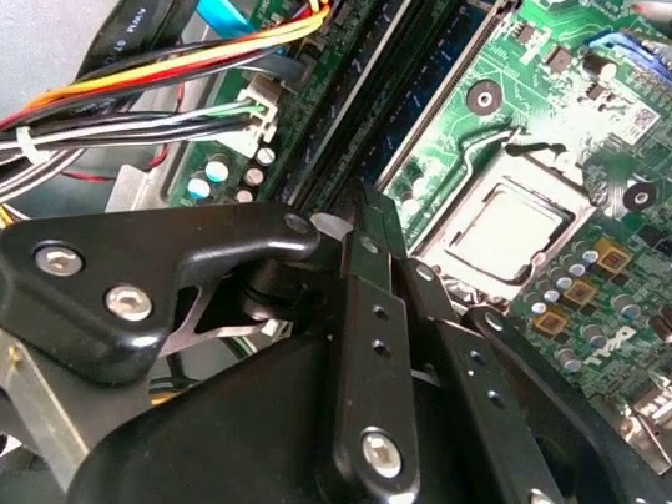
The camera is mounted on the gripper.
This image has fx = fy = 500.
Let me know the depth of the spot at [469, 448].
79 millimeters

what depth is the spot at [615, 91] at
165 millimeters

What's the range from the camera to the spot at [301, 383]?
81 millimeters

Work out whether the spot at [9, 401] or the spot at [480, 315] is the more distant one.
The spot at [480, 315]

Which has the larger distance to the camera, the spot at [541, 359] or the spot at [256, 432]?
The spot at [541, 359]

